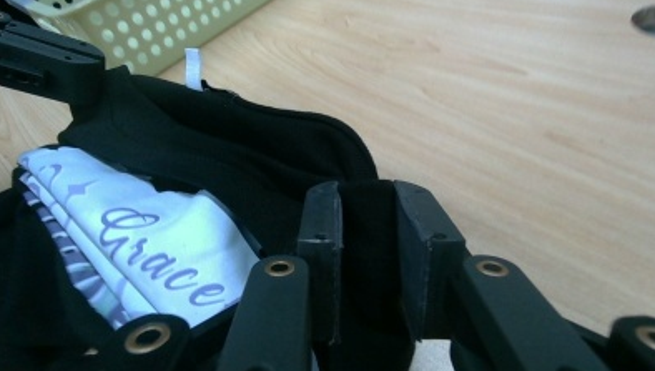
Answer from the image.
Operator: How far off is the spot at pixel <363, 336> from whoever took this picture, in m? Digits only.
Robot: 0.092
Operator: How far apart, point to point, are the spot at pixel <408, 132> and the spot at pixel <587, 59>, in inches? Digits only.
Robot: 5.7
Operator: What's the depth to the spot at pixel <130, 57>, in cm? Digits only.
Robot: 33.3
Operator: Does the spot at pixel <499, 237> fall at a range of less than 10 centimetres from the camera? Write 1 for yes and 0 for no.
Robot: 0
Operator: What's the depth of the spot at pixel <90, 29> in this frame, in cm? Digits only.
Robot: 30.0
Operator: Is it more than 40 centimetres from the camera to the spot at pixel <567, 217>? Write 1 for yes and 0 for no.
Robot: 0
